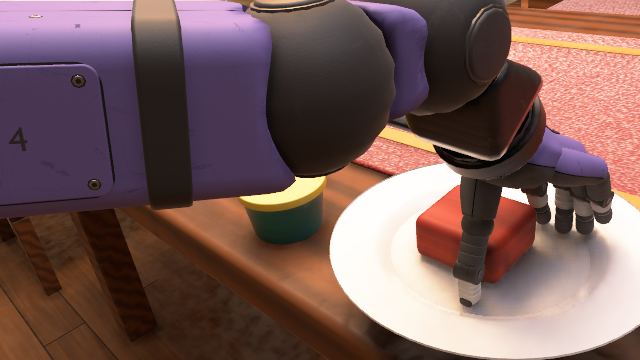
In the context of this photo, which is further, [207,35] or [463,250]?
[463,250]

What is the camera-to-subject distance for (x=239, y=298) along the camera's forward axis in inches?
68.19

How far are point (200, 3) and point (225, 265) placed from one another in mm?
420

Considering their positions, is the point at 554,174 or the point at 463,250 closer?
the point at 554,174

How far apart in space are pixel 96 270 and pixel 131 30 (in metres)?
1.500

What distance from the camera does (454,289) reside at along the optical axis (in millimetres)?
428

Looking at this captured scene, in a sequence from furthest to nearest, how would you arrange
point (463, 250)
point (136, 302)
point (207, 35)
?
point (136, 302), point (463, 250), point (207, 35)

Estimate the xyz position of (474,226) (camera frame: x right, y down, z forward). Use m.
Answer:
(0.107, 0.032, 0.385)

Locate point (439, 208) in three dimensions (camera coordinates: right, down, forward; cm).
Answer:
(9.7, 2.3, 45.4)

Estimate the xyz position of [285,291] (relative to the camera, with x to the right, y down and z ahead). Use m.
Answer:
(-0.033, 0.106, 0.529)

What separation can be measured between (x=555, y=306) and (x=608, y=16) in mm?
947

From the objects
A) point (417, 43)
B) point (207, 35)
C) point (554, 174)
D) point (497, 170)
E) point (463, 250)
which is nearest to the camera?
point (207, 35)

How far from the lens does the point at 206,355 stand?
1.541m

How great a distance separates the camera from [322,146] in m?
0.206

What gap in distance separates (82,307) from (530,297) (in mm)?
1701

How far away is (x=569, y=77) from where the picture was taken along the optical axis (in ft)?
2.822

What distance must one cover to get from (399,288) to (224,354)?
1.224m

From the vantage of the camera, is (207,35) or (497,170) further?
(497,170)

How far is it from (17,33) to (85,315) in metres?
1.787

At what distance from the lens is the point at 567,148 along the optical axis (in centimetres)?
35.1

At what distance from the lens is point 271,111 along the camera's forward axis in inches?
7.79

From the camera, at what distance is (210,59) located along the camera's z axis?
18.2 centimetres

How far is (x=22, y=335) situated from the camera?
5.650 feet
